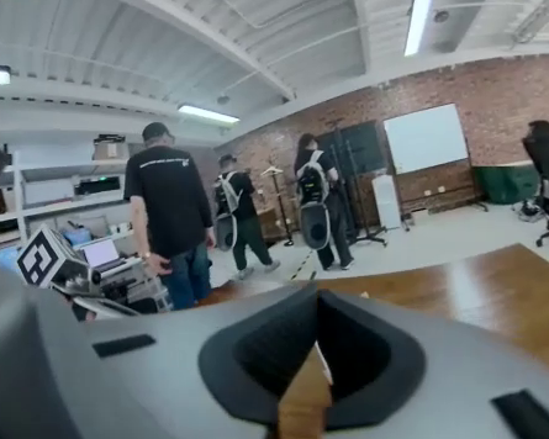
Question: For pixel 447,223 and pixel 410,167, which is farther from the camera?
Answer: pixel 410,167

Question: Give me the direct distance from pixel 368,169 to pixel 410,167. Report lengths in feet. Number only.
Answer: 2.3

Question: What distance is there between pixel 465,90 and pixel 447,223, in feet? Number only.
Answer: 7.1

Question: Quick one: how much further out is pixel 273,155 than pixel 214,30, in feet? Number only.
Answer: 7.0

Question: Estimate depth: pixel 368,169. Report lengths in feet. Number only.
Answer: 6.8

